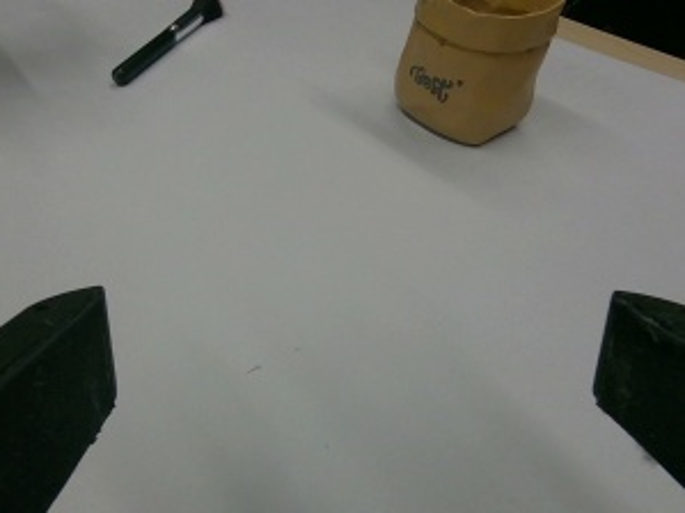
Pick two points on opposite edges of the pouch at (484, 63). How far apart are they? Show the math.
Physical span ~ 7.6 cm
Opposite edges: (407, 40), (534, 79)
Span in the image = sqrt((534 - 407)**2 + (79 - 40)**2) = 133 px
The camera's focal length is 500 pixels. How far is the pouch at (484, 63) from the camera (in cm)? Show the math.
Distance = focal length * physical span / span in the image = 500 * 7.6 / 133 = 28.6 cm
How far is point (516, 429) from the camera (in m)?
0.177
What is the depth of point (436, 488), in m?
0.163
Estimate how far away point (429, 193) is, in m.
0.270
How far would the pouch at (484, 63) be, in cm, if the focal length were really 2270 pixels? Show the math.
Distance = focal length * physical span / span in the image = 2270 * 7.6 / 133 = 129.7 cm
